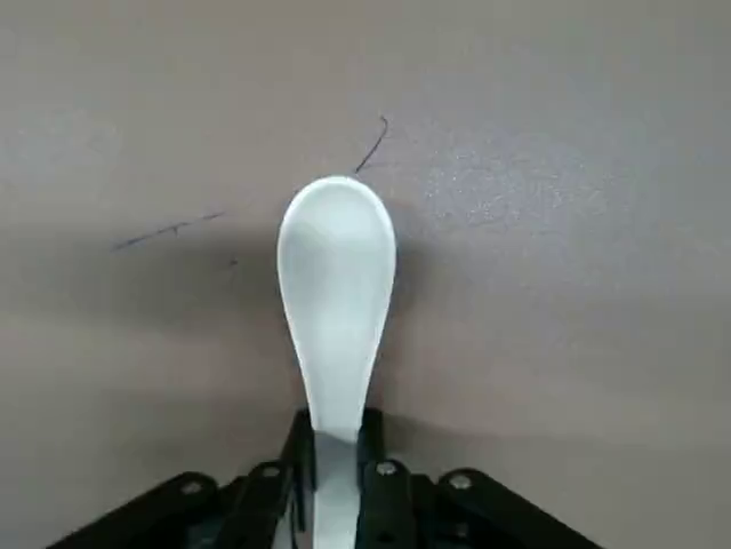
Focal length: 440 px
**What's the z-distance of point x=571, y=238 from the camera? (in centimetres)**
14.7cm

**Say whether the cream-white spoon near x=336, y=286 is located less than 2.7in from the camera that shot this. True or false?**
false

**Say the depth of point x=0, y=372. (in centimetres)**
15.4cm

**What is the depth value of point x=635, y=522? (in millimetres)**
156mm

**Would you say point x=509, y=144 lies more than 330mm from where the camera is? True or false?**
false

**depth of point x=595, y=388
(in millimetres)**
151mm

